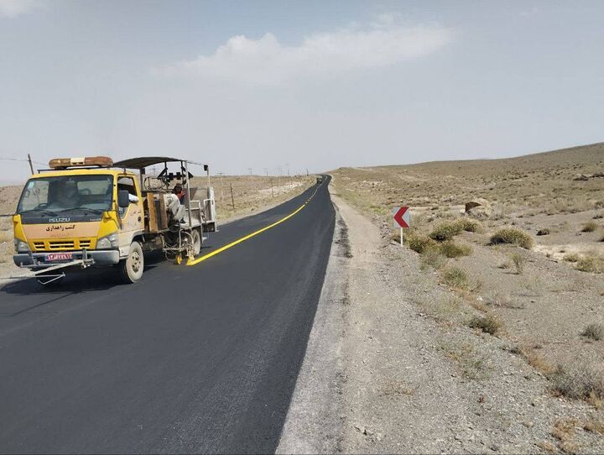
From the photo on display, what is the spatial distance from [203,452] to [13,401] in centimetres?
230

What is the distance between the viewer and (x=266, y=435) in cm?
352

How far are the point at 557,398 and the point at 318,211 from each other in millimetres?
27033

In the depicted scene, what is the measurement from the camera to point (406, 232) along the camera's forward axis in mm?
17422

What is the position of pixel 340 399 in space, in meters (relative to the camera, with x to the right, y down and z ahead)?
(0.40, 1.79, 4.15)

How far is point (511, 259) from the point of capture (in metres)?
13.1

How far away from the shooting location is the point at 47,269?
8.08 m

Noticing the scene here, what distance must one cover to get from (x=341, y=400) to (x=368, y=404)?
28cm

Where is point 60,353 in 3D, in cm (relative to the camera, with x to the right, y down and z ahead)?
(-320, 166, 527)

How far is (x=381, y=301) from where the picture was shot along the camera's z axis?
789cm

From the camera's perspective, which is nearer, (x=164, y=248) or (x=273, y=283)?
(x=273, y=283)

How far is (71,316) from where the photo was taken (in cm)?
683

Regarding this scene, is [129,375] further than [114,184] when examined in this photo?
No

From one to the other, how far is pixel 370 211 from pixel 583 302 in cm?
2299

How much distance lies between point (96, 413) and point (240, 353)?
1846 mm

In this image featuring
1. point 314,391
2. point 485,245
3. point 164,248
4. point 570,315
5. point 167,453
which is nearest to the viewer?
point 167,453

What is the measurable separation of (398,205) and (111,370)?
3765cm

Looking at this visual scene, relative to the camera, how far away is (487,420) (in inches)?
149

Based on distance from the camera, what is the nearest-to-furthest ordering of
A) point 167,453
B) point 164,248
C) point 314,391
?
1. point 167,453
2. point 314,391
3. point 164,248

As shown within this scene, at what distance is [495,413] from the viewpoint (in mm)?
3912

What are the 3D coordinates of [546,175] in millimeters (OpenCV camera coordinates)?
(39347, -8301, 63938)

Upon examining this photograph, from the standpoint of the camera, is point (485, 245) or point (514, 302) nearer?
point (514, 302)

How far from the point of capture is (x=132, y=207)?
938 centimetres
